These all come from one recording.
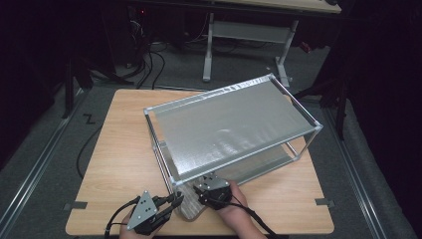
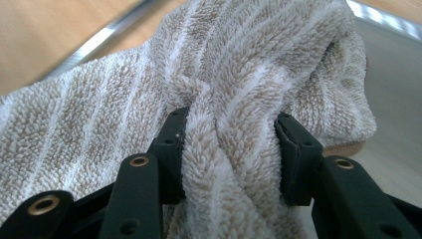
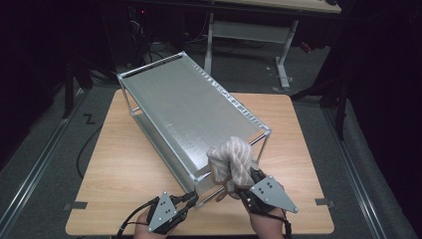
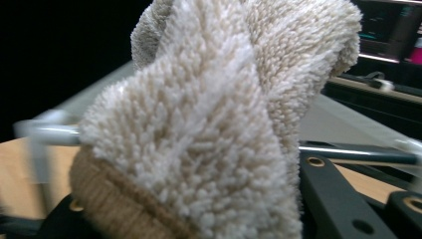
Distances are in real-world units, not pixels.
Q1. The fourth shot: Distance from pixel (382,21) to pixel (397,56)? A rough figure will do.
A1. Around 232 mm.

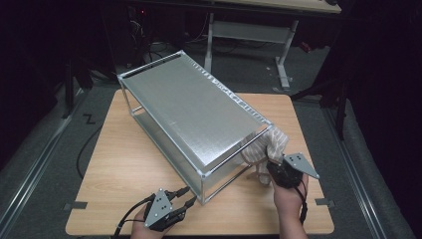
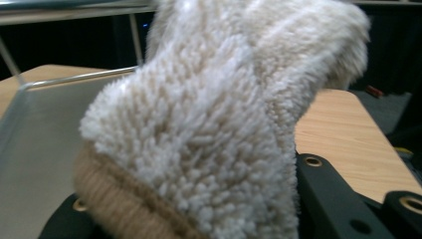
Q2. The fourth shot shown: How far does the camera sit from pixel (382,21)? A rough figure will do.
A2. Approximately 1269 mm.

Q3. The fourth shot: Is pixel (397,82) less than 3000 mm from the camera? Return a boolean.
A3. True

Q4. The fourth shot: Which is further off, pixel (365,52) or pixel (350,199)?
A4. Pixel (365,52) is farther.

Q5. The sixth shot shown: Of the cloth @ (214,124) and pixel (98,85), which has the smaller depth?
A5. Should be the cloth @ (214,124).

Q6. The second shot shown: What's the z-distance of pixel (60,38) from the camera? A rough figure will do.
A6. Roughly 144 mm from the viewpoint.

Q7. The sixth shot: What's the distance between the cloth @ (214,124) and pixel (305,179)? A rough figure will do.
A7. They're about 39 mm apart.

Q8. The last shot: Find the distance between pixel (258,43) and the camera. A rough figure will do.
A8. Around 75 mm.

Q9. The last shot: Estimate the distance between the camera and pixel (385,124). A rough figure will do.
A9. Roughly 1417 mm from the viewpoint.

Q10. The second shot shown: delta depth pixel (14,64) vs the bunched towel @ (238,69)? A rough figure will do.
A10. Around 43 mm, I think.

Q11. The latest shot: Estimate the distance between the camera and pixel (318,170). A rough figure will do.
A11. 77 mm or so.

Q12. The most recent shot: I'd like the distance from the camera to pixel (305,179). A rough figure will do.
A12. About 73 mm from the camera.

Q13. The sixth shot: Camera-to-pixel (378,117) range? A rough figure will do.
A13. About 1483 mm from the camera.

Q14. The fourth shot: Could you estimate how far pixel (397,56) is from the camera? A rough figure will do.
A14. It's 1284 mm away.

